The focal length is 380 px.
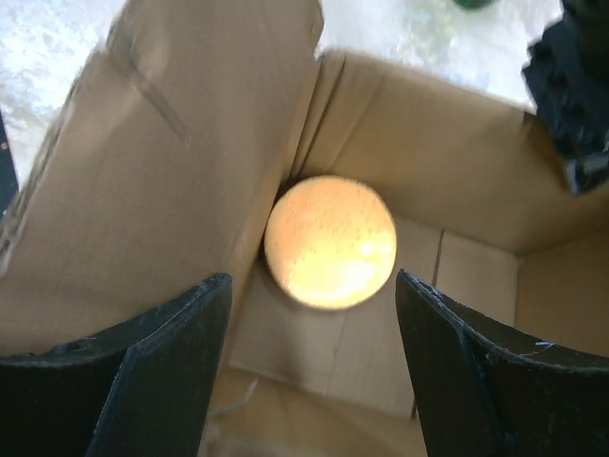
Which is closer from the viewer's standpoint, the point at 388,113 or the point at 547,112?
the point at 547,112

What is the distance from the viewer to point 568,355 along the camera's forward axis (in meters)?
0.07

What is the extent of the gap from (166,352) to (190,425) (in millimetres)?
32

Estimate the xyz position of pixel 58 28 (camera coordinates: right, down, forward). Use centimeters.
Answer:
(-21.3, -17.3, 31.1)

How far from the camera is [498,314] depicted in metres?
0.35

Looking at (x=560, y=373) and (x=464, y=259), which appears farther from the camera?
(x=464, y=259)

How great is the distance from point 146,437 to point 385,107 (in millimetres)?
196

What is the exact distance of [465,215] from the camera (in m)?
0.32

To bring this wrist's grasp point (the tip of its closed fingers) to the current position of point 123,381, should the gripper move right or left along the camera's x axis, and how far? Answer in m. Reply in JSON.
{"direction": "left", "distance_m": 0.033}

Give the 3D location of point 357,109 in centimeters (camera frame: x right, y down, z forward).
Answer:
(2.7, -7.4, 22.3)

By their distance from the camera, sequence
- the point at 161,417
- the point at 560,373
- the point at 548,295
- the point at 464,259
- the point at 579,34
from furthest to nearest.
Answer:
the point at 464,259
the point at 548,295
the point at 579,34
the point at 161,417
the point at 560,373

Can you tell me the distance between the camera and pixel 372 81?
0.658 feet

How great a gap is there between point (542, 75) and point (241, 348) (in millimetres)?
286

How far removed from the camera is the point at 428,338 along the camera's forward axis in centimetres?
10.7

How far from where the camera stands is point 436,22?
39.4cm

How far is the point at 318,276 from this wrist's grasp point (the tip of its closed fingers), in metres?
0.12

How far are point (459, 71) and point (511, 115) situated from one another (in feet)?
0.76

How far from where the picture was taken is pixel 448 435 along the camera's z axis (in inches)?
3.62

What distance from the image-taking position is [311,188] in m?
0.28

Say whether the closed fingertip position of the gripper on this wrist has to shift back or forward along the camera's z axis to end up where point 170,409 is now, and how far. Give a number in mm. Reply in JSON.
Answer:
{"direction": "back", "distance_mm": 59}

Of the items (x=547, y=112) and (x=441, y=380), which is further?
(x=547, y=112)

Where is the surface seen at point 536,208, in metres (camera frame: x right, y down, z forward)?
(0.170, -0.020, 0.281)

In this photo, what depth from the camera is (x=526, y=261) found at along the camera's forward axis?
360 millimetres

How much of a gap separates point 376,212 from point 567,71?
0.14 metres

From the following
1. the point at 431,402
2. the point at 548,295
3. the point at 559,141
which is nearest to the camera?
the point at 431,402

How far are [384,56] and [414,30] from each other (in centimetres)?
4.6

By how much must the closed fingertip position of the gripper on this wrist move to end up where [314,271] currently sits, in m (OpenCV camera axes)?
(0.003, 0.009, 0.120)
